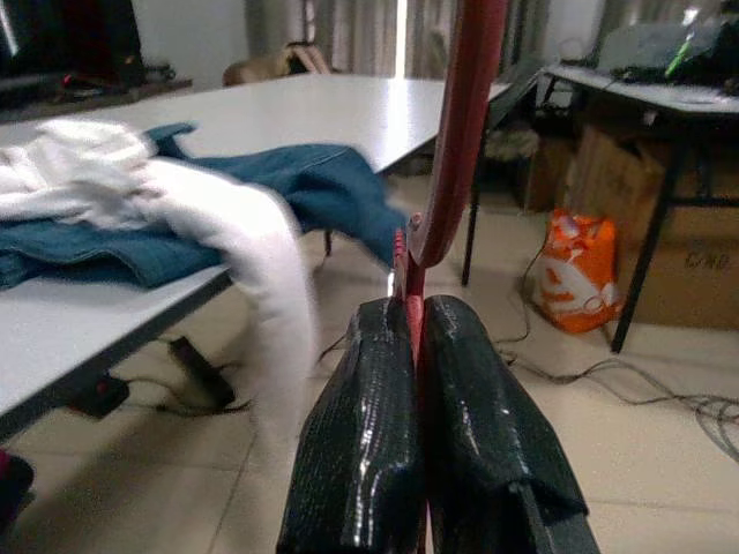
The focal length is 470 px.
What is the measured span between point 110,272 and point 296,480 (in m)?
0.330

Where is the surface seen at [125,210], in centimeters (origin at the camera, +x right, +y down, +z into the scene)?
(-18.2, -4.9, 34.1)

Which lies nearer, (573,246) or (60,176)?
(60,176)

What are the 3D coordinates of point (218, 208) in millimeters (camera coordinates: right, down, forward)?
(-111, -49, 334)

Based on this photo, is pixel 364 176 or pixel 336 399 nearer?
pixel 336 399

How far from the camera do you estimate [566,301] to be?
130.6cm

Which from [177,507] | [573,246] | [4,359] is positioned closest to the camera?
[4,359]

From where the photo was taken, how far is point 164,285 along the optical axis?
334 millimetres

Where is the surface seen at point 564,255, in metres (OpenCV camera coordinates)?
(0.506, -0.058, 1.256)

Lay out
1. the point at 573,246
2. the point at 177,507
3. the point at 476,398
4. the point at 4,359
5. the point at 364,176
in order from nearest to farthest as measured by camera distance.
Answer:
1. the point at 476,398
2. the point at 4,359
3. the point at 364,176
4. the point at 177,507
5. the point at 573,246

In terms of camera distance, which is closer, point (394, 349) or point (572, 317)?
point (394, 349)

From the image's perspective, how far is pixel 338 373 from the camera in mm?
72

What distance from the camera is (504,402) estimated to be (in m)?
0.064

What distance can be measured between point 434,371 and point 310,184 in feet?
1.202

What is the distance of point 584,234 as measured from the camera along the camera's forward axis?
1294 millimetres

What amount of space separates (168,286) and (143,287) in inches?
0.69

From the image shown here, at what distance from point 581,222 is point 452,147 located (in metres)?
1.442

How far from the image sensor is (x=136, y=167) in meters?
0.363

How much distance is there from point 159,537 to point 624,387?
1085mm

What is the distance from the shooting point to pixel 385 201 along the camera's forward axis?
0.473m

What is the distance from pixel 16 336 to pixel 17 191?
4.94 inches

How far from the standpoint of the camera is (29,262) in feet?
1.078

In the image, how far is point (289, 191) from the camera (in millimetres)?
411
